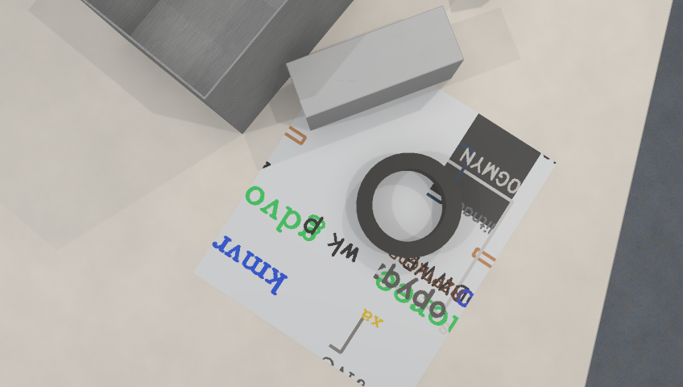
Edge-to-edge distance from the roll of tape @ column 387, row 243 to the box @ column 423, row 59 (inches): 2.3
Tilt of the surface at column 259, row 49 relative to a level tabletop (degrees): 90
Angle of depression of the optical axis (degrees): 86
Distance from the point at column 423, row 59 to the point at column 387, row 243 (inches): 7.3
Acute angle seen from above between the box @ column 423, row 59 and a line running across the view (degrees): 20
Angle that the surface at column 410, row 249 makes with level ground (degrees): 0
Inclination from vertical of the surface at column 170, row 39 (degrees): 90
